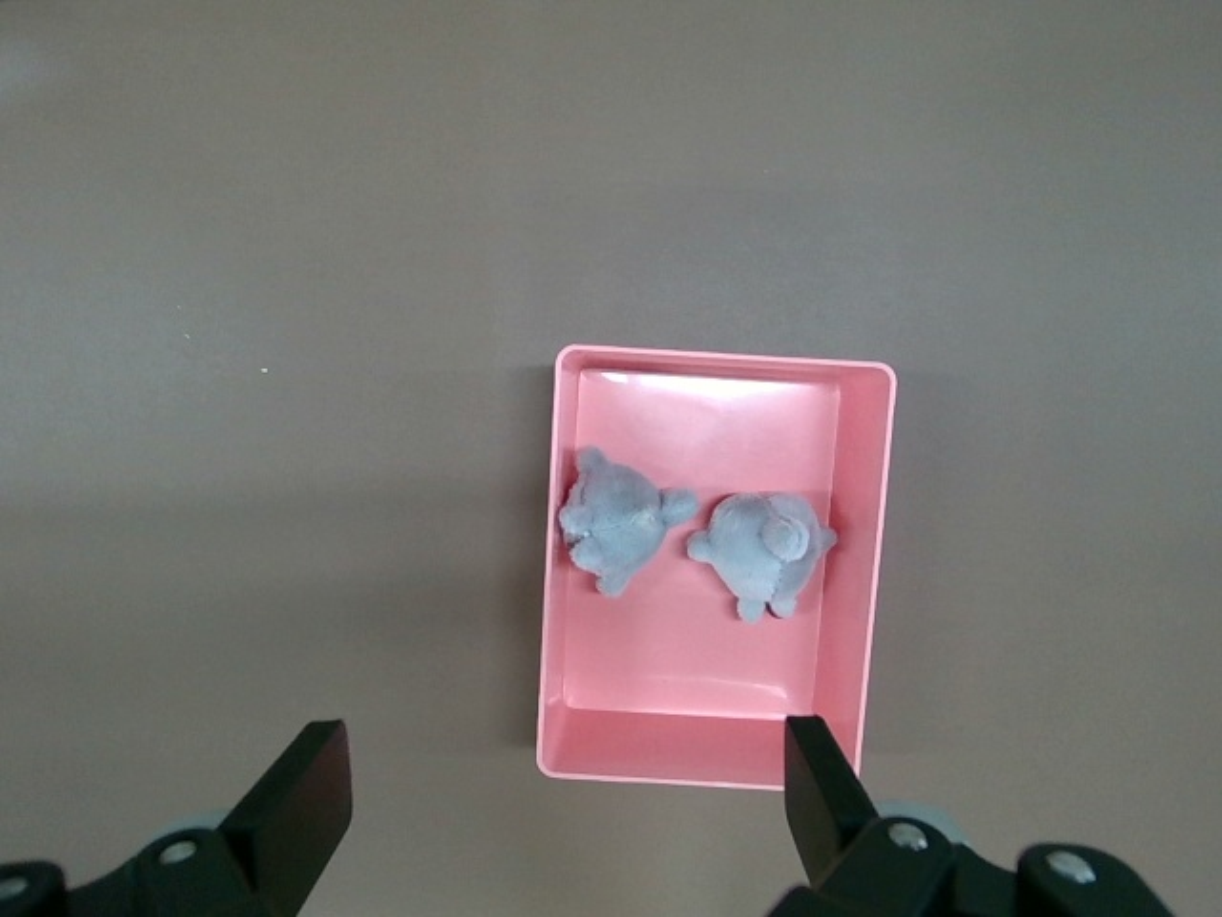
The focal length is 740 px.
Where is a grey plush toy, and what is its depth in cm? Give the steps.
Location: (617, 516)
Endpoints: (594, 575), (640, 474)
Apparent span = sqrt((640 - 594)**2 + (575 - 474)**2) = 111 px
Actual span ~ 8.7 cm
Depth = focal length * actual span / apparent span = 740 * 8.7 / 111 = 58.0 cm
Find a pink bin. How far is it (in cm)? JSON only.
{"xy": [663, 688], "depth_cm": 64.3}
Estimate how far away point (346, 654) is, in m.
0.644
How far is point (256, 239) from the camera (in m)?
0.610
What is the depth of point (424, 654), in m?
0.643
